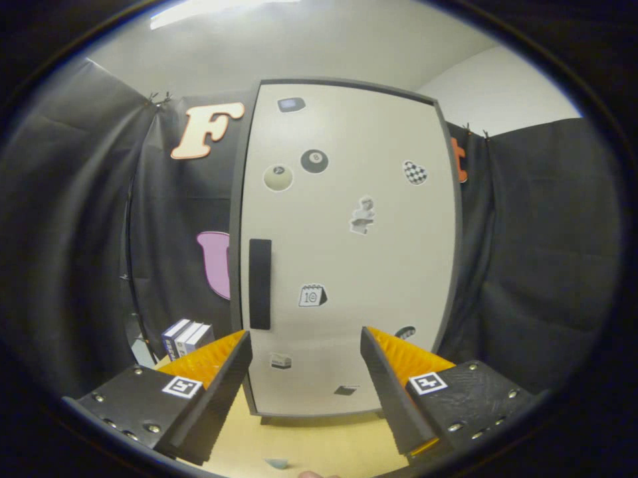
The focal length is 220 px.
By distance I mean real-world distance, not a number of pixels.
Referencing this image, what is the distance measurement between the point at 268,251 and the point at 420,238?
237 mm

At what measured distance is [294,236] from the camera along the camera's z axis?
31.1 centimetres

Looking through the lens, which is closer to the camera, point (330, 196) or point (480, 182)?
point (330, 196)

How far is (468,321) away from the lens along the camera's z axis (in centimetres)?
76.7

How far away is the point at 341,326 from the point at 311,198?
9.20 inches

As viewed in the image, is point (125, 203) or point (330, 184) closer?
point (330, 184)

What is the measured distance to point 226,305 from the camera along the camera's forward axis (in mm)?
766

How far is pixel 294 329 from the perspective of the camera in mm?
315

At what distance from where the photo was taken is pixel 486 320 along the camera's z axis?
0.664 meters

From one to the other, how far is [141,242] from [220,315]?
507 millimetres

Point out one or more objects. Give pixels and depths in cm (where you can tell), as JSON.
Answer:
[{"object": "small bluish scrap", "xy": [277, 463]}, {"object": "light wooden tabletop", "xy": [310, 441]}, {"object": "dark vertical handle", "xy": [259, 283], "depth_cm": 29.8}, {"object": "tall cabinet", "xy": [357, 245], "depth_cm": 31.9}]

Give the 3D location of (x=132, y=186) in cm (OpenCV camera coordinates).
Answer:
(-84.3, -29.2, 69.1)

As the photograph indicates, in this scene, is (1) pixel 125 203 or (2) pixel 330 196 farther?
(1) pixel 125 203

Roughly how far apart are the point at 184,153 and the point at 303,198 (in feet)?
2.620

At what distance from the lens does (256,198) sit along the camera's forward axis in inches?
12.02

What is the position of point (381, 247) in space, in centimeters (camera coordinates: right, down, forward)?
(9.6, 1.4, 32.2)

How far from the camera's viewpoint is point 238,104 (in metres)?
0.765

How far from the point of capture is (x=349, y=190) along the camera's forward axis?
0.317 metres
